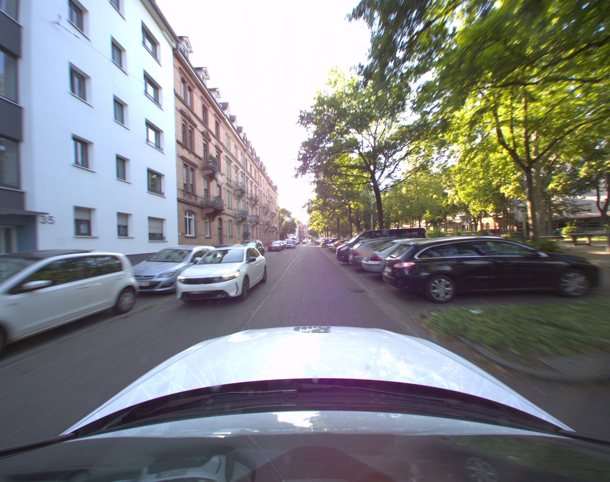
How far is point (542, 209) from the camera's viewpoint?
18.7 meters

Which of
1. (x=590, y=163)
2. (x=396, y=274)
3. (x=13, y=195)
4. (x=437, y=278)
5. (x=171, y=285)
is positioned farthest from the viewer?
(x=590, y=163)

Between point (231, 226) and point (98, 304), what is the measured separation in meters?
25.7

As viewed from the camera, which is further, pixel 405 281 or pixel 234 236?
pixel 234 236

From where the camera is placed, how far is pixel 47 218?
846 cm

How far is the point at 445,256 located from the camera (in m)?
5.39

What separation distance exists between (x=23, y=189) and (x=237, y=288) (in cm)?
927

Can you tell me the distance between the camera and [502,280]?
17.1 feet

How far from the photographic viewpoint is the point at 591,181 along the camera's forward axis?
32395mm

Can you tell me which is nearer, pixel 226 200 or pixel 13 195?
pixel 13 195

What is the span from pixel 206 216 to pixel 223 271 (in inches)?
738

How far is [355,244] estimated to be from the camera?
11.1 meters

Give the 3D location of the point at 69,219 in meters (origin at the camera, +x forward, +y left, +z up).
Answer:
(9.29, 9.77, 0.82)

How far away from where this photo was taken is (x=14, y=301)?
3.38m

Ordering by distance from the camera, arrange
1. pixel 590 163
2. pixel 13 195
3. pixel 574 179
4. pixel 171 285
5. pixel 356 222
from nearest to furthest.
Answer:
1. pixel 171 285
2. pixel 13 195
3. pixel 590 163
4. pixel 574 179
5. pixel 356 222

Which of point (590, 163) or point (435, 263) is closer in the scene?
point (435, 263)

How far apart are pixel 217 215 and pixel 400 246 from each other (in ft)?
69.0

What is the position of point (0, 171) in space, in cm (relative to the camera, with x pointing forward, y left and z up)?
(840, 1137, 246)

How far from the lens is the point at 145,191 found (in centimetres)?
1370

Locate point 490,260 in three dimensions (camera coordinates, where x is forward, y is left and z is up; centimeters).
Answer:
(516, -410, -47)

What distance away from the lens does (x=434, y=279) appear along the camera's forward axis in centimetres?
523

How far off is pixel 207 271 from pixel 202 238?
55.6ft

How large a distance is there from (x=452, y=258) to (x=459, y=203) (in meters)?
45.8
